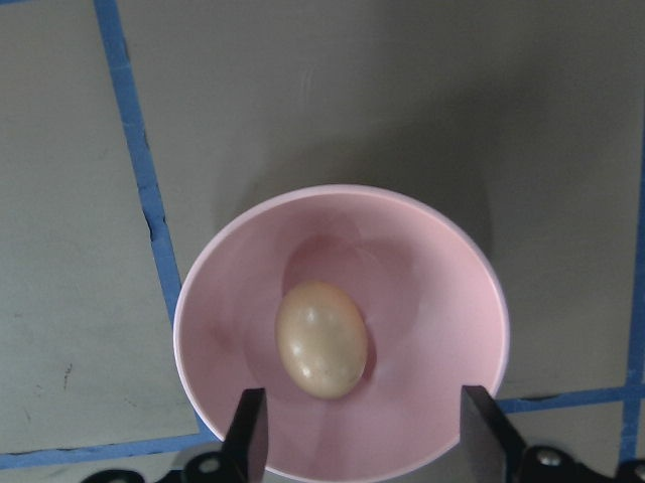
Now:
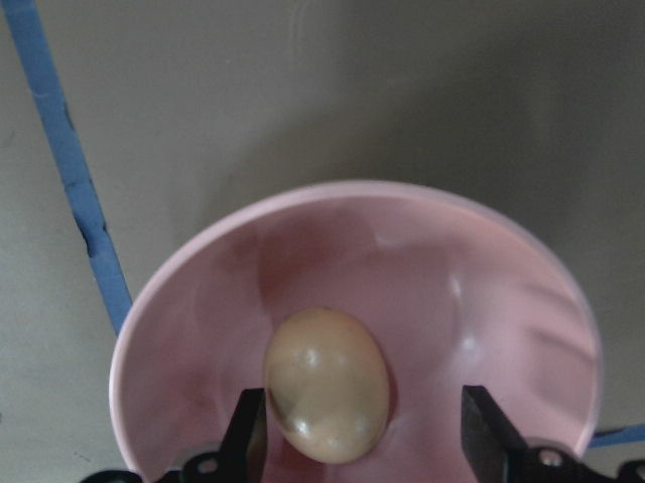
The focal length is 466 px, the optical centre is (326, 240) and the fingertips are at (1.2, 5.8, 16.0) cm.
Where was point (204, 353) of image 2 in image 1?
[233, 312]
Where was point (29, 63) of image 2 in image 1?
[122, 103]
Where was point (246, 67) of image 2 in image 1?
[271, 110]
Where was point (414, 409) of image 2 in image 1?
[389, 364]
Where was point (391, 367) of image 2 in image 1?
[370, 329]
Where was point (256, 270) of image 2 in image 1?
[274, 250]
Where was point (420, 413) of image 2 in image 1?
[393, 367]
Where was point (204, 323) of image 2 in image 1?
[235, 288]
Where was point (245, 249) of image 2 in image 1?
[267, 234]
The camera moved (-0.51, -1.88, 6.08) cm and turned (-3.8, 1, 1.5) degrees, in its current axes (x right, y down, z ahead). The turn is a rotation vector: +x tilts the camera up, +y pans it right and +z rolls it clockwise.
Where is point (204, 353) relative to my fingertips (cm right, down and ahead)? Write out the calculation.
In image 1: (233, 312)
Lens distortion: small
Corrected for the turn = (233, 312) rotated by (3.8, -1, -1.5) degrees = (227, 283)
Shift in y = 283 − 353 = -70 px
Pixels from centre = 283 − 240 = 43 px
Depth = (focal length × move down − pixels from centre × move ahead) ÷ shift = (466 × (-1.88) − 43 × 6.08) ÷ (-70) = (-876.08 − 261.44) ÷ (-70) = -1137.52 ÷ (-70) = 16.3 cm
Right of the camera = (x − centre x) × depth ÷ focal length = (204 − 326) × 16.3 ÷ 466 = -4.3 cm
Down from the camera = (y − centre y) × depth ÷ focal length = (353 − 240) × 16.3 ÷ 466 = 4.0 cm
Offset = (right, down, depth) − fingertips = (-4.3, 4.0, 16.3) − (1.2, 5.8, 16.0) = (-5.5, -1.8, 0.3) cm
Would closing now pinch that exact spot? no
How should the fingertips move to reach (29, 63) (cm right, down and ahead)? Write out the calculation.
In image 1: (122, 103)
Lens distortion: small
Corrected for the turn = (122, 103) rotated by (3.8, -1, -1.5) degrees = (104, 73)
Shift in x = 104 − 29 = 75 px
Pixels from centre = 104 − 326 = -222 px
Depth = (focal length × move right − pixels from centre × move ahead) ÷ shift = (466 × (-0.51) − (-222) × 6.08) ÷ 75 = (-237.66 − (-1349.76)) ÷ 75 = 1112.1 ÷ 75 = 14.8 cm
Right of the camera = (x − centre x) × depth ÷ focal length = (29 − 326) × 14.8 ÷ 466 = -9.4 cm
Down from the camera = (y − centre y) × depth ÷ focal length = (63 − 240) × 14.8 ÷ 466 = -5.6 cm
Offset = (right, down, depth) − fingertips = (-9.4, -5.6, 14.8) − (1.2, 5.8, 16.0) = (-10.6, -11.4, -1.2) cm
Would closing now pinch that exact spot? no
